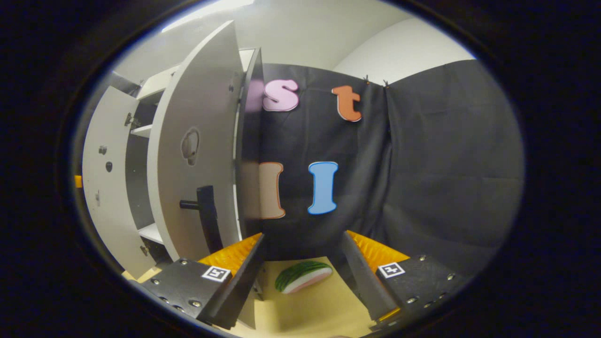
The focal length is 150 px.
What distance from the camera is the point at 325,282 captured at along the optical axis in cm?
57.4

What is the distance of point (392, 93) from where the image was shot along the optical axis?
30.93 inches

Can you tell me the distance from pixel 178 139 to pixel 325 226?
31.51 inches

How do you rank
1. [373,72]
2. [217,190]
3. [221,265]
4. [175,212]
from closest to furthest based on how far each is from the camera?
[221,265] < [175,212] < [217,190] < [373,72]

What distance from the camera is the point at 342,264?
0.810 m

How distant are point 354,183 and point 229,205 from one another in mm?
671

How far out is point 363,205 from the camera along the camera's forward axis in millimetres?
795

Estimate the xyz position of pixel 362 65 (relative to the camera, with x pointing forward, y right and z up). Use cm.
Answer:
(119.3, 69.2, 137.8)

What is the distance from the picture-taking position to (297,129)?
716mm

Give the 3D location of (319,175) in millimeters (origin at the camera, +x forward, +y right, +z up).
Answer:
(751, 93, -18)

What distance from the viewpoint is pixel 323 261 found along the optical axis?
2.534ft

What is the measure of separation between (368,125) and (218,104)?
833mm

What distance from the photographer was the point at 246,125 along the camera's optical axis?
1.165 feet

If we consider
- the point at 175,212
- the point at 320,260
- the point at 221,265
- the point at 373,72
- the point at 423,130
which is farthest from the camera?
the point at 373,72

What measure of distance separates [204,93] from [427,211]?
963 millimetres

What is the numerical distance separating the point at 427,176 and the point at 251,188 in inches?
32.86

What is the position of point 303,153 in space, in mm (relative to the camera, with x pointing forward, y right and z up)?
(728, 10, 105)

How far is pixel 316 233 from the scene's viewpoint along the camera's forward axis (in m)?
0.766

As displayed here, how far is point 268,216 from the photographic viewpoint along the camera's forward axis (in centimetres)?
70.0

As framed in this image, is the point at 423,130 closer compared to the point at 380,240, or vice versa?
the point at 423,130

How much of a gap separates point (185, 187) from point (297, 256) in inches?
32.65

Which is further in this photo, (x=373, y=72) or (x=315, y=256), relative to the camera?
(x=373, y=72)
